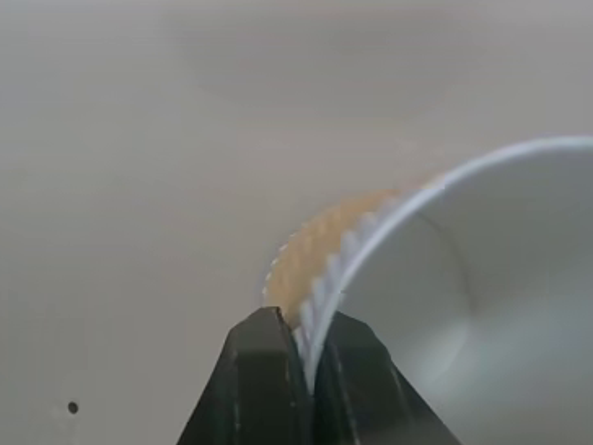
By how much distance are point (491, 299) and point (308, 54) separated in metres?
0.077

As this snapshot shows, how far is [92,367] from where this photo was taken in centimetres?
16.1

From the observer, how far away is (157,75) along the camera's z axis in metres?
0.162

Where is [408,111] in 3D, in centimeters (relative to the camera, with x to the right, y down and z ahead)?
(2.9, -2.9, 17.8)

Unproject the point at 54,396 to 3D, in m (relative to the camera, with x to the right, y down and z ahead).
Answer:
(-0.063, 0.046, 0.159)

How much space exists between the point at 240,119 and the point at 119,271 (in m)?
0.050

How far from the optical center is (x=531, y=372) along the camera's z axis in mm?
135

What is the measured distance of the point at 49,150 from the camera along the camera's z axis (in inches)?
6.17

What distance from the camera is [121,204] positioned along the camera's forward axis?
0.529 ft

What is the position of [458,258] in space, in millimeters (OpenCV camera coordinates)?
(37, 9, 153)

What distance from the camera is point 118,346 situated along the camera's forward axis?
16.2 cm

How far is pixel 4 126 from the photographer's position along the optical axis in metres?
0.154

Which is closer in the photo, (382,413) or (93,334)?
(382,413)

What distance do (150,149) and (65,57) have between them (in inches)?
1.20

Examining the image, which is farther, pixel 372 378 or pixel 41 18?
pixel 41 18

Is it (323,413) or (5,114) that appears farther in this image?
(5,114)

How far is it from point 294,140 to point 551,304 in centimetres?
7.5

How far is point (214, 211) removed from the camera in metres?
0.166

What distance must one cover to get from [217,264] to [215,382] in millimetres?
96

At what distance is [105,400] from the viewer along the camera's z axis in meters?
0.162

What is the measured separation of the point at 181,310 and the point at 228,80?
0.061 m
